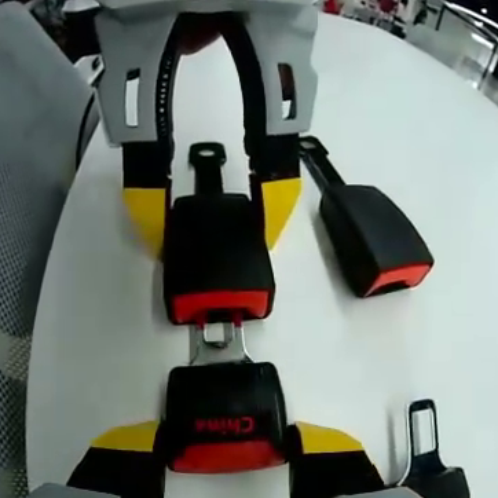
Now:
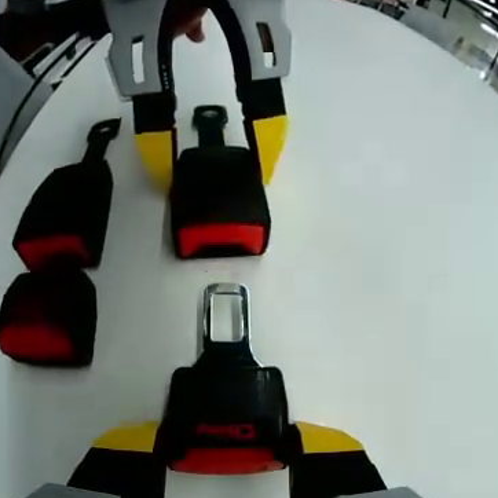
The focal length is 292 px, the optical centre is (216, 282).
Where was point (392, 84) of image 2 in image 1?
[431, 115]
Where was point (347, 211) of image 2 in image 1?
[439, 246]
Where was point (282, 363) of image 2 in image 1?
[422, 382]
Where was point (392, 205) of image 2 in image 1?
[464, 239]
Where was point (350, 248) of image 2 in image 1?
[447, 279]
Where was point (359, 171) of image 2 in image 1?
[437, 208]
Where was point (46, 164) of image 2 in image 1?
hidden
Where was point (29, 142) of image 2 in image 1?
[100, 152]
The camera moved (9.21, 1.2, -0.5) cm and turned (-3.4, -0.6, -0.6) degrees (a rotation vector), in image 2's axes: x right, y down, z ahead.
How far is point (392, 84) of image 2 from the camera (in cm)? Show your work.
In image 1: (431, 115)
Lens distortion: too large to triangulate
Depth ≈ 30.9 cm
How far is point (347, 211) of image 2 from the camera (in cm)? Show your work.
In image 1: (439, 246)
Lens distortion: too large to triangulate
Depth ≈ 18.8 cm
